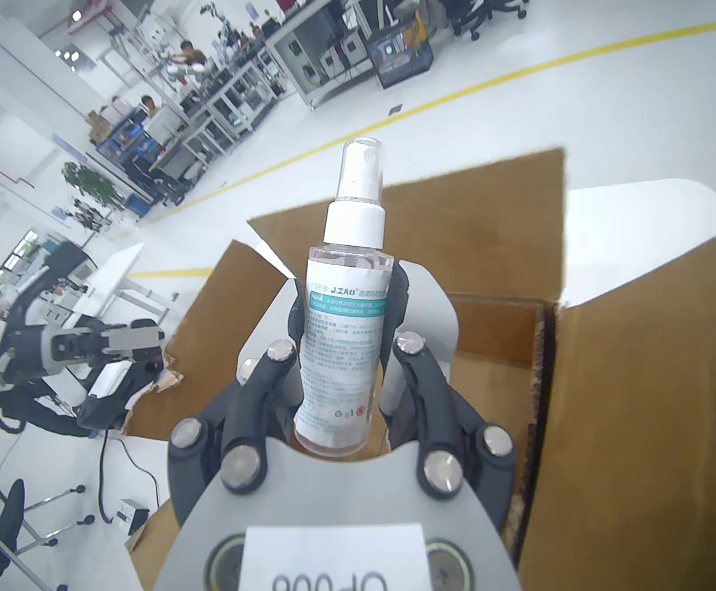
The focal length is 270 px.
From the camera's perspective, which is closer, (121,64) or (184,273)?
(184,273)

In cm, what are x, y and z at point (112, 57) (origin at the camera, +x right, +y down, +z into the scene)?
(-422.0, -410.9, 426.8)

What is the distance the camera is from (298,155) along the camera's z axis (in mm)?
2828

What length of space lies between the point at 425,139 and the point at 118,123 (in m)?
5.52

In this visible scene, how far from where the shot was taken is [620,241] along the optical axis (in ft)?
1.09

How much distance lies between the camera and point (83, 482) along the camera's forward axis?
1.73m

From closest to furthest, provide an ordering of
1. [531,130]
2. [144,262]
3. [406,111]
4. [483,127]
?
1. [531,130]
2. [483,127]
3. [406,111]
4. [144,262]

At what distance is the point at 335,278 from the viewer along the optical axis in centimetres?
10.9

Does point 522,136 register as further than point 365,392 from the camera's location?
Yes

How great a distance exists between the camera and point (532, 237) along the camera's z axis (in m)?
0.17

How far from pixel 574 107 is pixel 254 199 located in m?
2.71

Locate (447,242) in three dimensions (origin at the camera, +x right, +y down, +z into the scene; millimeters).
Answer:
(76, -36, 210)

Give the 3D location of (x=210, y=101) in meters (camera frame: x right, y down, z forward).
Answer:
(-2.332, -3.109, 4.299)

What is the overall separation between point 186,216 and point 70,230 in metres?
2.90

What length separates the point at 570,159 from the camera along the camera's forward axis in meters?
1.12

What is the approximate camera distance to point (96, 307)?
1582 mm

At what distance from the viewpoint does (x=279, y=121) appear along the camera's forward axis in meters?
3.96

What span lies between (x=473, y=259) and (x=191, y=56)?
6.00 metres

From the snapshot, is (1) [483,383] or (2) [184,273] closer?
(1) [483,383]

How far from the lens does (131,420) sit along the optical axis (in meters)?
0.24

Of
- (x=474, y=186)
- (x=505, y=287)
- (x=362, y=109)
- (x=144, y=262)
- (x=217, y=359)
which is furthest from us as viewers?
(x=144, y=262)

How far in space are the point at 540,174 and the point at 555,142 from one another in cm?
151.2

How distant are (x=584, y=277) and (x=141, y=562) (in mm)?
588
